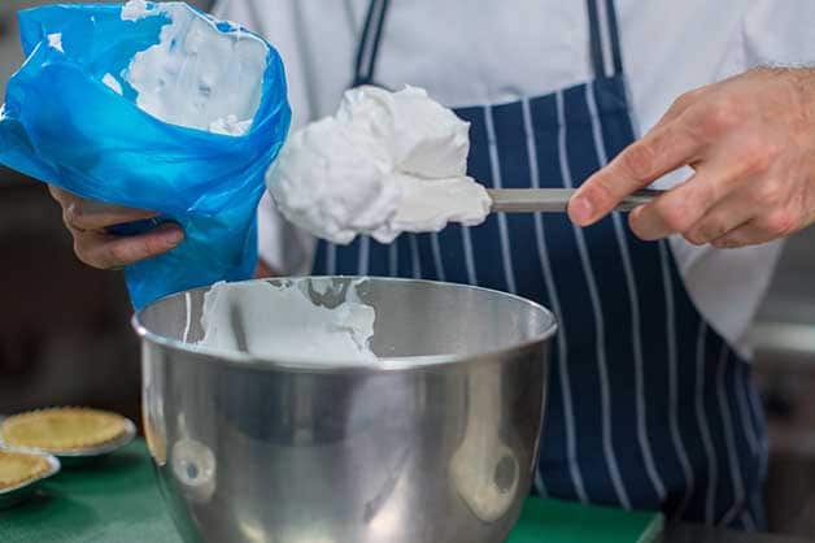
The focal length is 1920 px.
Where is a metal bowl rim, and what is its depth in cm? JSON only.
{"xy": [348, 369], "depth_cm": 103.6}
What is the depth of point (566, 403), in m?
1.550
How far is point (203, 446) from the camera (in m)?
1.085
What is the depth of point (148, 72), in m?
1.341
